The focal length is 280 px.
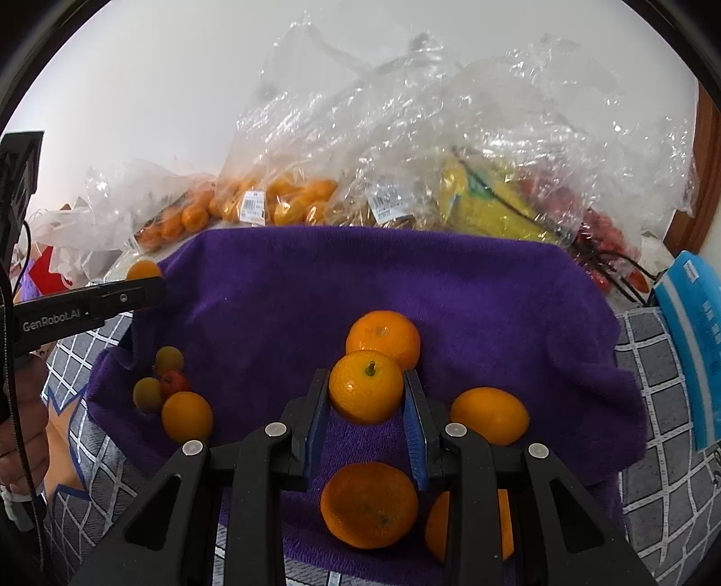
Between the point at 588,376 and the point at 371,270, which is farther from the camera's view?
the point at 371,270

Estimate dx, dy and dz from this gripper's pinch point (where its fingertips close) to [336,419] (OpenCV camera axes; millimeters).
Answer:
(-17, 26, 15)

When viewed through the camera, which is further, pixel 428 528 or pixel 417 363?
pixel 417 363

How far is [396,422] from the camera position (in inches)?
5.47

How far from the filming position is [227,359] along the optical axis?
0.178 meters

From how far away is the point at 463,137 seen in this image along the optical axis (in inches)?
7.80

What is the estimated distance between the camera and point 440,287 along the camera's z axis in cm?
19.6

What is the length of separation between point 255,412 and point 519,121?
0.917ft

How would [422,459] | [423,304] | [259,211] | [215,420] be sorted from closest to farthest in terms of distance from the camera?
[422,459], [215,420], [423,304], [259,211]

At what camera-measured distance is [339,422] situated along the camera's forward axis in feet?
0.469

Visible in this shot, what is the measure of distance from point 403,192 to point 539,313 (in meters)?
0.149

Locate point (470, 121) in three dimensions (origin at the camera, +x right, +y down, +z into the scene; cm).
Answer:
(8.9, -15.7, 18.4)

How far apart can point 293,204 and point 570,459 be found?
11.72 inches

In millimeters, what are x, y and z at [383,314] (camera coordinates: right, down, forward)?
(10, 4, 152)

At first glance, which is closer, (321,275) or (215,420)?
(215,420)

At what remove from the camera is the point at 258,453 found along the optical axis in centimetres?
6.5

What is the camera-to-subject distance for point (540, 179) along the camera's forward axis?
175 millimetres

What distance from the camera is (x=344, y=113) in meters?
0.236

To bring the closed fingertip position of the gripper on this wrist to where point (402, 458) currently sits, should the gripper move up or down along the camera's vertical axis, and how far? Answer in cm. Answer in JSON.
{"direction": "down", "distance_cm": 4.0}

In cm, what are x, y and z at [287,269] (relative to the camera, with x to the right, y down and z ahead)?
(-6.6, -3.1, 22.7)

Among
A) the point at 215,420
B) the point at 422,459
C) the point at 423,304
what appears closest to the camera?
the point at 422,459

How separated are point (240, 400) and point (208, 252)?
0.156 metres

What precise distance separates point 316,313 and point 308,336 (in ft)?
0.063

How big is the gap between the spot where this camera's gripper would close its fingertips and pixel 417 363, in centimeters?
4.3

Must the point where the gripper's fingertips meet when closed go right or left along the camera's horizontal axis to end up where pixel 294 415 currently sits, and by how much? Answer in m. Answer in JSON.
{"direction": "left", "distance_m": 0.025}

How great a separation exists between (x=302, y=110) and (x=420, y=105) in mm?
123

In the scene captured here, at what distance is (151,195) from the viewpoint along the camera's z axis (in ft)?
0.794
